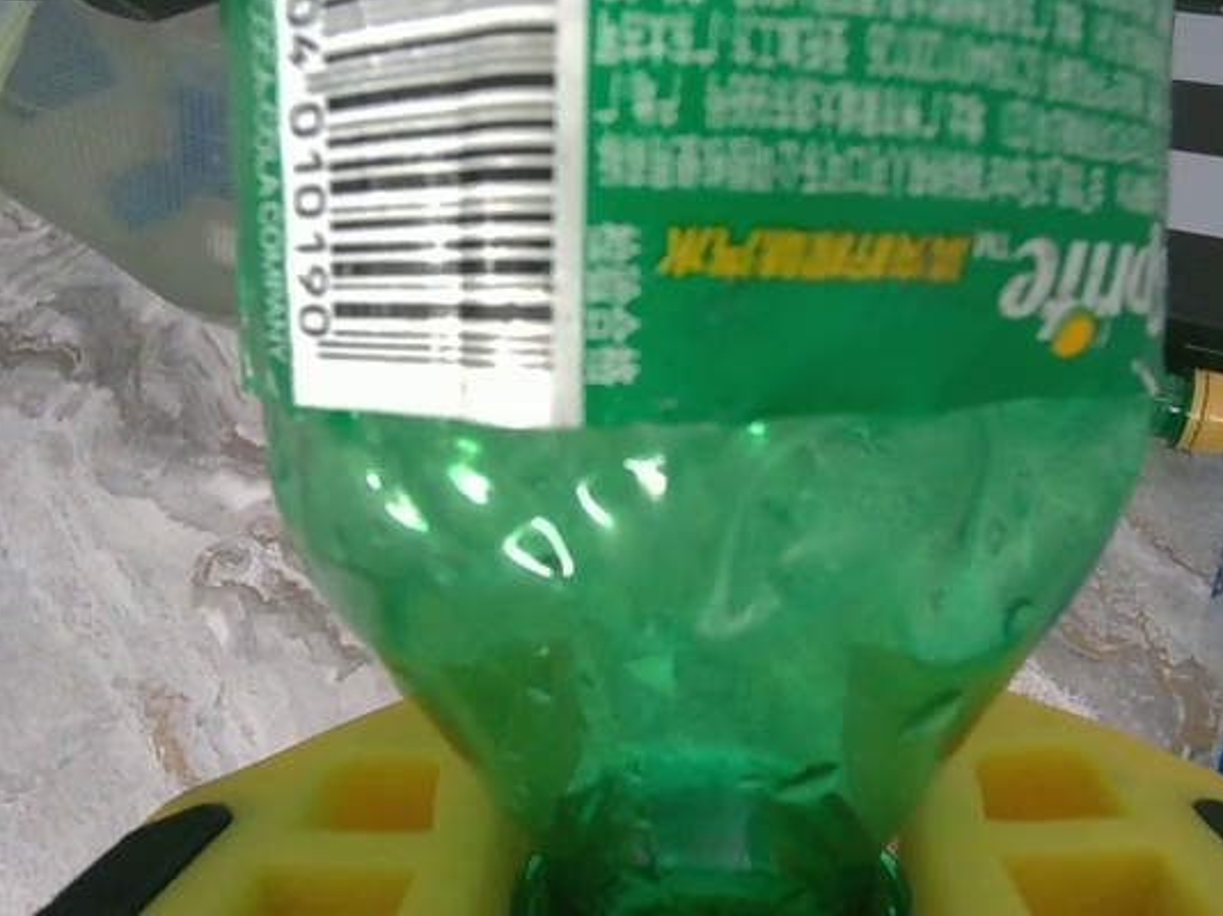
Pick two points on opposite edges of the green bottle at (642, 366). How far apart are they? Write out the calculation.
Physical span ≈ 6.6 cm
Edges: (246, 366), (1157, 366)
Span in pixels = 1157 − 246 = 911 px
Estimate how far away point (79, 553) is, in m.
0.43
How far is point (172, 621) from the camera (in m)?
0.40
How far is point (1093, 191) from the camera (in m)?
0.06
